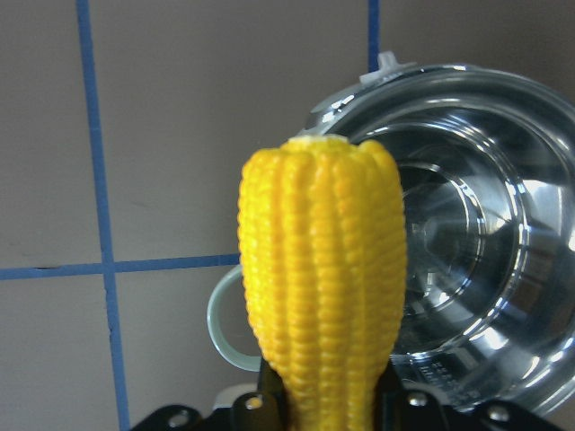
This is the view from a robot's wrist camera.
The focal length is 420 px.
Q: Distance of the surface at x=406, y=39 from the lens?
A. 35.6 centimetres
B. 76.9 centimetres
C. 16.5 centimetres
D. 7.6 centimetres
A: A
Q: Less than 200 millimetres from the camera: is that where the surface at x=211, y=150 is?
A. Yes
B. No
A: B
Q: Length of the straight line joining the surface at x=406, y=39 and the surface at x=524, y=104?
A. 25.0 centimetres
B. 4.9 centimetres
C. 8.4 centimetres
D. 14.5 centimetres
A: D
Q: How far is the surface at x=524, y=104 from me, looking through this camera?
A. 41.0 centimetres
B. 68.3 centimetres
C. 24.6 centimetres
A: C
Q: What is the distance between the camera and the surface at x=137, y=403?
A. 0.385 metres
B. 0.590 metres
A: A
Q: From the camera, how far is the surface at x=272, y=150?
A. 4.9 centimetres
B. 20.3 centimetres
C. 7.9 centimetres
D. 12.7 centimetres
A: D
